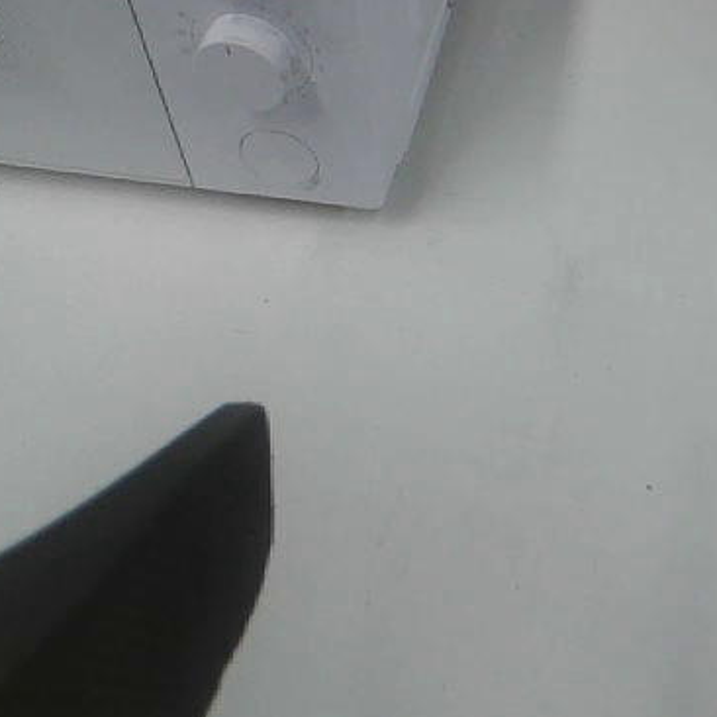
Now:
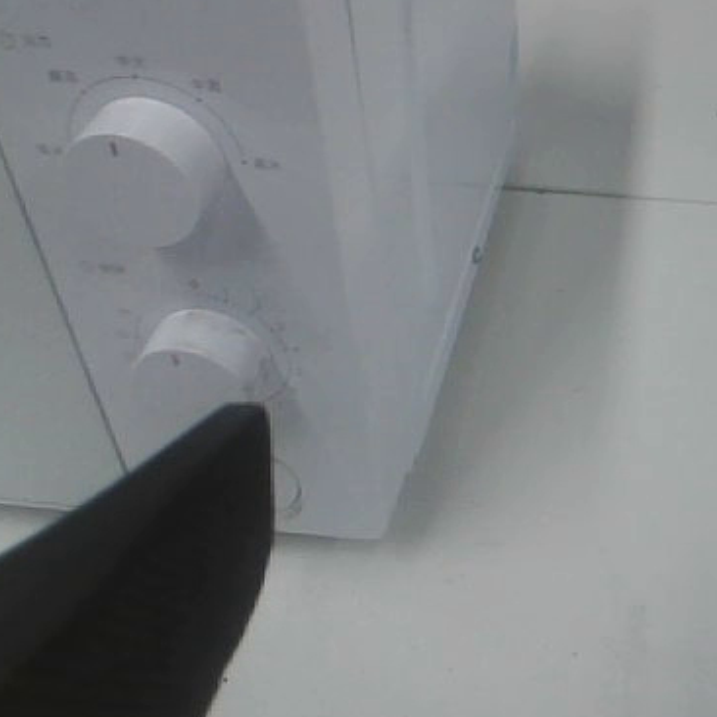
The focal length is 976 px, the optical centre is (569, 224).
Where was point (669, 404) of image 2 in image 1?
[606, 126]
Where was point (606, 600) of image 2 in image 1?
[549, 259]
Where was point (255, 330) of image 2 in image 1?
[285, 33]
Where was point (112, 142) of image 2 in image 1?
out of view
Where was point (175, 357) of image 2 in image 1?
[228, 48]
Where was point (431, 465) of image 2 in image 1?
[415, 164]
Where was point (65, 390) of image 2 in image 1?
[133, 79]
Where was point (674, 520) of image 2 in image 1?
[605, 208]
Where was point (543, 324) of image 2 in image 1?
[506, 61]
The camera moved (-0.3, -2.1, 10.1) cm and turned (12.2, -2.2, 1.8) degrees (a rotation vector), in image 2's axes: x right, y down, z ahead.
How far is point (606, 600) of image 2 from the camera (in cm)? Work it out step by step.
In image 1: (549, 259)
Lens distortion: small
Without the rotation = (549, 259) rotated by (-12.2, 2.2, -1.8) degrees = (591, 472)
Disparity in y = 472 - 600 = -128 px
Pixels from centre = 472 - 224 = 248 px
Depth = (focal length * move down - pixels from centre * move ahead) / disparity = (976 * (-2.1) - 248 * 10.1) / (-128) = (-2049.6 - 2504.8) / (-128) = -4554.4 / (-128) = 35.6 cm
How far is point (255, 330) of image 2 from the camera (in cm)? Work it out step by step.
In image 1: (285, 33)
Lens distortion: small
Without the rotation = (285, 33) rotated by (-12.2, 2.2, -1.8) degrees = (327, 252)
Disparity in y = 252 - 330 = -78 px
Pixels from centre = 252 - 224 = 28 px
Depth = (focal length * move down - pixels from centre * move ahead) / disparity = (976 * (-2.1) - 28 * 10.1) / (-78) = (-2049.6 - 282.8) / (-78) = -2332.4 / (-78) = 29.9 cm
